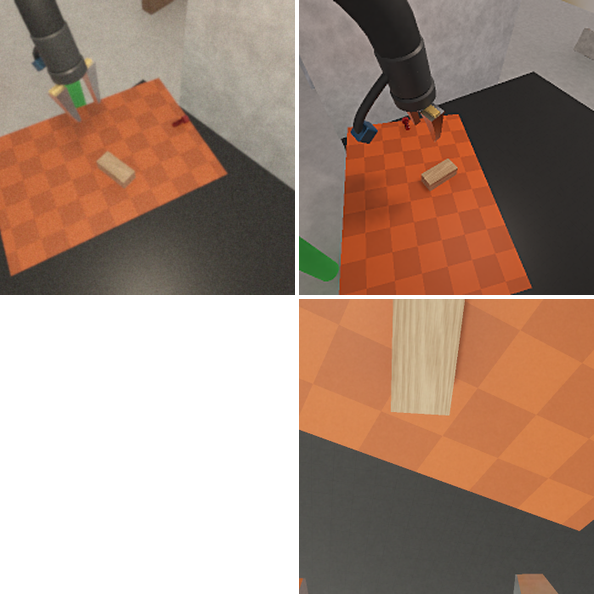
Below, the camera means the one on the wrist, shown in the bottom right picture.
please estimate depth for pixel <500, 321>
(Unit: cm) about 31.7cm
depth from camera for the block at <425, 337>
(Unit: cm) about 28.5cm
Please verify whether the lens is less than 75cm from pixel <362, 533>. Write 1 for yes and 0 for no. 1
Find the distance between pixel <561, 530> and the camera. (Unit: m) about 0.496m
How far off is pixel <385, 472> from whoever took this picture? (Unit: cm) about 42.4cm
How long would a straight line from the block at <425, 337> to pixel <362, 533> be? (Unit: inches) about 11.0in
